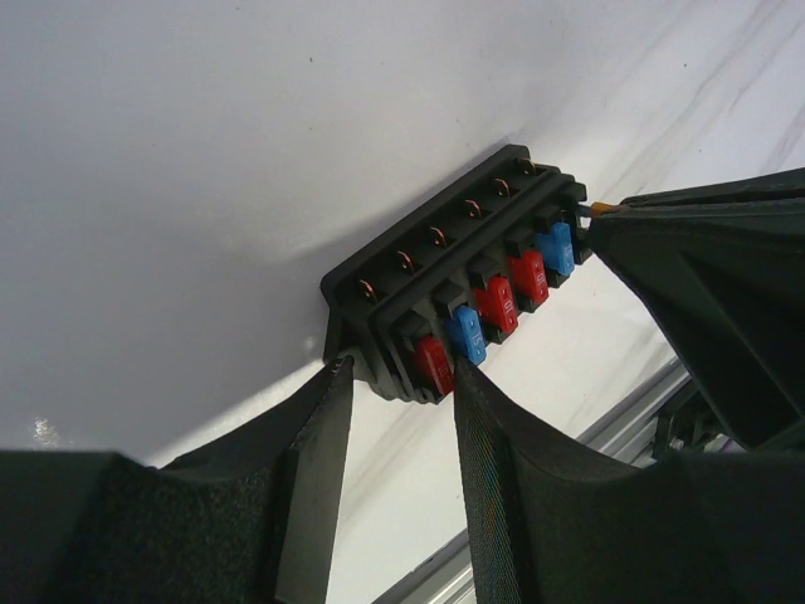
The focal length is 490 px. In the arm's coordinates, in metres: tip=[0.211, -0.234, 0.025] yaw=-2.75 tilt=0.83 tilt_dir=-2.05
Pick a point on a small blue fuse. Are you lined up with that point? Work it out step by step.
Small blue fuse: pixel (462, 327)
Going straight down, the gripper lands at: (382, 363)
Error right in the image ≈ 0.014 m
Error up in the image ≈ 0.015 m
Image right, in the arm's axes = (cos(yaw), sin(yaw)) = (cos(-2.75), sin(-2.75)) = (-0.924, -0.382)
Image up, in the arm's axes = (-sin(yaw), cos(yaw)) = (0.382, -0.924)
Move = error right * image right + error up * image up = 0.014 * (-0.924, -0.382) + 0.015 * (0.382, -0.924) = (-0.007, -0.019) m
Goal = tip + move = (0.211, -0.234) + (-0.007, -0.019) = (0.204, -0.253) m
Distance to move = sqrt((-0.007)^2 + (-0.019)^2) = 0.02025 m
Lined up (within 0.02 m)? 0.02025 >= 0.02, so no
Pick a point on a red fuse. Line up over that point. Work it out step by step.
Red fuse: pixel (496, 302)
Going straight down, the gripper lands at: (382, 363)
Error right in the image ≈ 0.028 m
Error up in the image ≈ 0.019 m
Image right, in the arm's axes = (cos(yaw), sin(yaw)) = (cos(-2.75), sin(-2.75)) = (-0.924, -0.382)
Image up, in the arm's axes = (-sin(yaw), cos(yaw)) = (0.382, -0.924)
Move = error right * image right + error up * image up = 0.028 * (-0.924, -0.382) + 0.019 * (0.382, -0.924) = (-0.019, -0.028) m
Goal = tip + move = (0.211, -0.234) + (-0.019, -0.028) = (0.192, -0.262) m
Distance to move = sqrt((-0.019)^2 + (-0.028)^2) = 0.034 m
Lined up already (within 0.02 m)? 0.034 >= 0.02, so no
